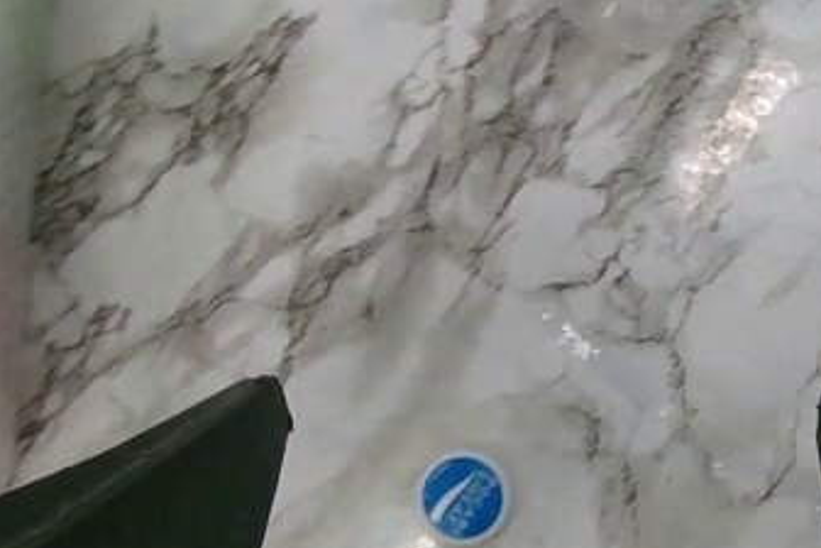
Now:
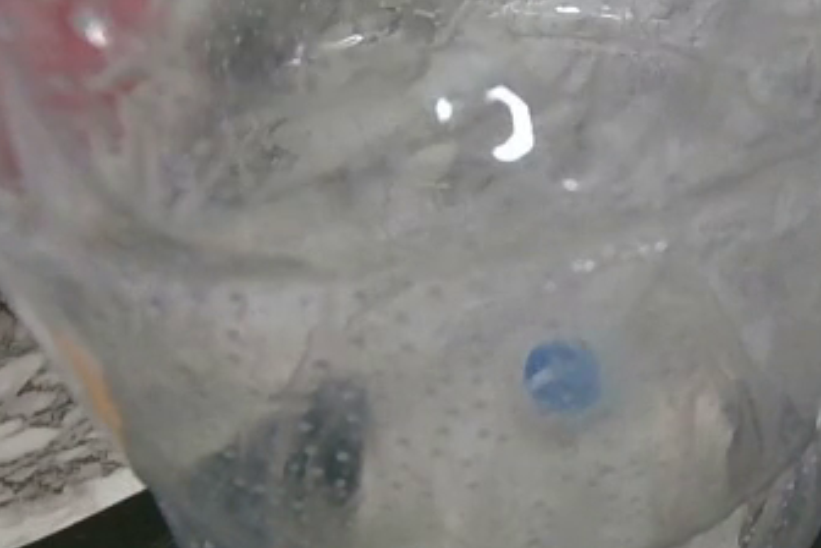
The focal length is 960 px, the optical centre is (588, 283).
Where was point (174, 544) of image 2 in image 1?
on the gripper
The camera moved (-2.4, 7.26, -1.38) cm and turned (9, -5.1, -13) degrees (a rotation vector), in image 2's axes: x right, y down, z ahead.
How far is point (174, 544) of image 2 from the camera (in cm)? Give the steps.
Match in image 1: it moves with the camera, so can't triangulate
Depth by eye ≈ 8.7 cm
